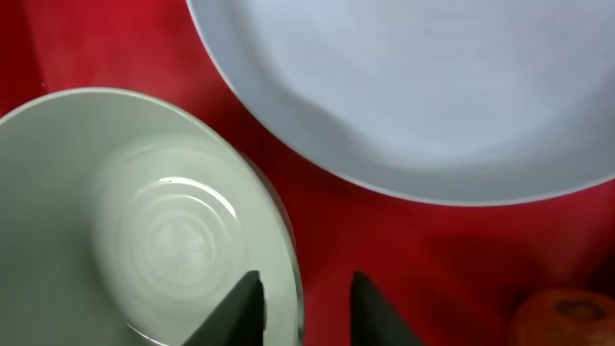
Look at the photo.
> Would you say the mint bowl at 81,238 is left or right of the gripper?
left
> The gripper must shift which way to line up with the large pale-blue plate at 433,66, left or right?
right
> Say the move that gets the fingers lined up with the carrot at 571,323.
right 0.074 meters, down 0.014 meters
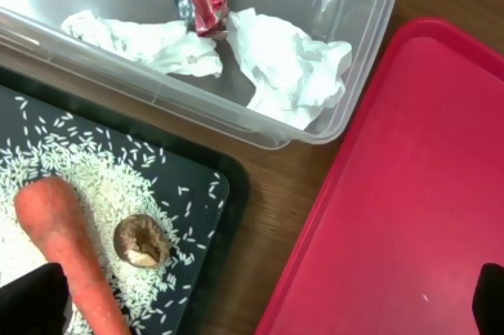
> Would you say the carrot at 68,245 is left or right of the gripper?
left
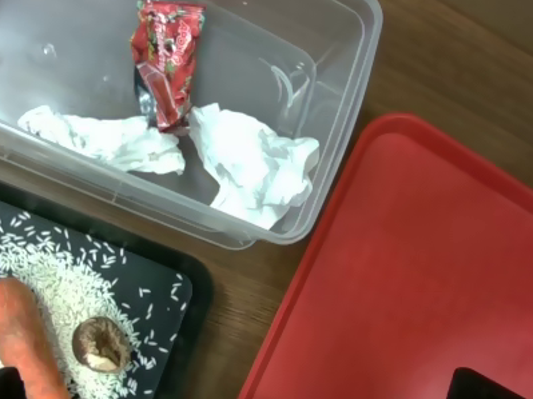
> Would you say the tub at 346,103 is left or right of the gripper?
right
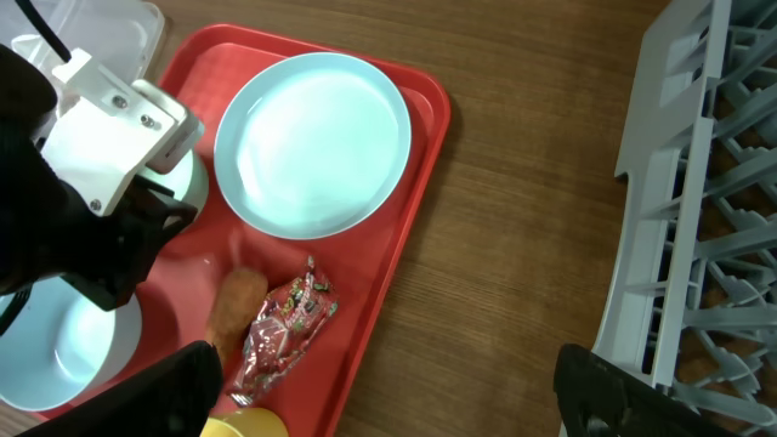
> Would you say the red-and-silver wrapper at 287,321 is left or right of the gripper?
left
